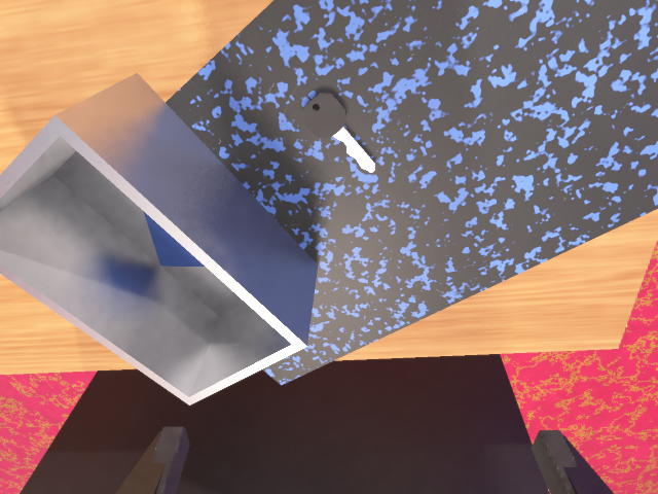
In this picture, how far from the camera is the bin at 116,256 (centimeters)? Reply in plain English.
Looking through the camera, the bin at 116,256 is about 28.1 cm away.

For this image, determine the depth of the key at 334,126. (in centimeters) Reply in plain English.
Relative to the camera, the key at 334,126 sits at a depth of 24.2 cm.

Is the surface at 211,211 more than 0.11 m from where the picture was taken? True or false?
True

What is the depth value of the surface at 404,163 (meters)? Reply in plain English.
Seen from the camera, the surface at 404,163 lies at a depth of 0.256 m.

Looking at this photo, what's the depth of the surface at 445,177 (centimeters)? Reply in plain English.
From the lens, the surface at 445,177 is about 26.0 cm away.

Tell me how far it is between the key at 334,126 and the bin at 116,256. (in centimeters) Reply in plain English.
Taking depth into account, the key at 334,126 and the bin at 116,256 are 16.8 cm apart.

